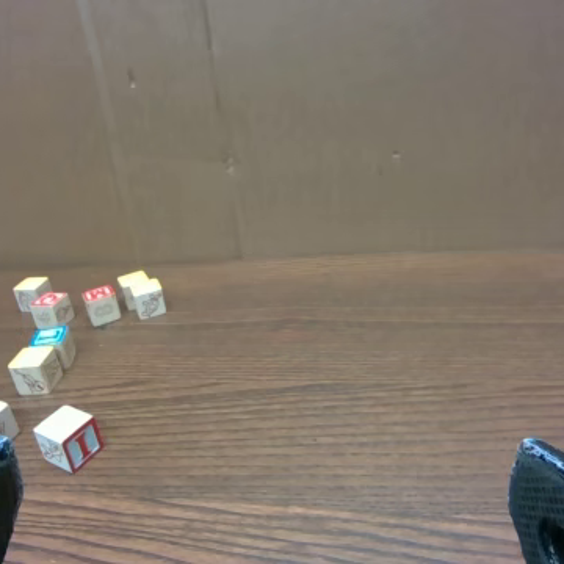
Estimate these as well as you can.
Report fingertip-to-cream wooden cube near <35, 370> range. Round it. 39 cm
